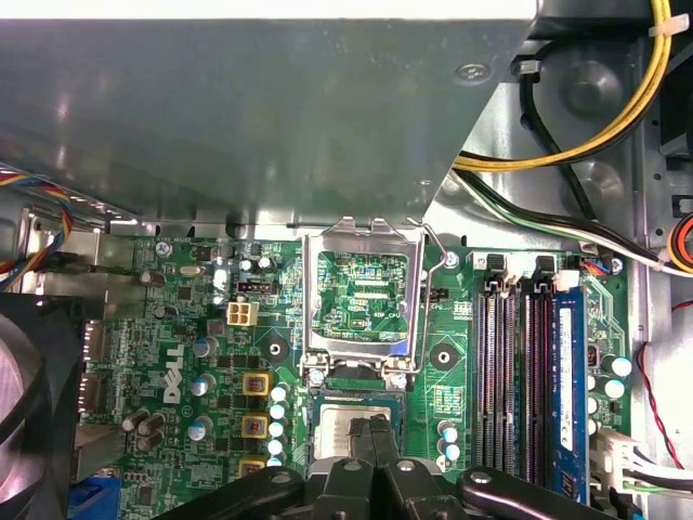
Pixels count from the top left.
From the viewpoint of this shot, is the green motherboard @ 183,324 under 460mm away? yes
i need the depth for the big grey box @ 272,118 The z-distance from the camera to the big grey box @ 272,118 is 90mm.
Depth estimate for the cpu @ 330,432, please. The range from the camera to the cpu @ 330,432 is 182mm.
Camera distance of pixel 433,416? In camera coordinates, pixel 433,416 has a depth of 187mm.
Need depth of pixel 52,322 from the camera. The depth of pixel 52,322 is 136mm.
depth of pixel 640,273 Pixel 640,273 appears at a camera distance of 194mm.
Is it pixel 57,166 or pixel 434,316 that's farther from the camera? In this photo, of pixel 57,166 and pixel 434,316, the more distant one is pixel 434,316.
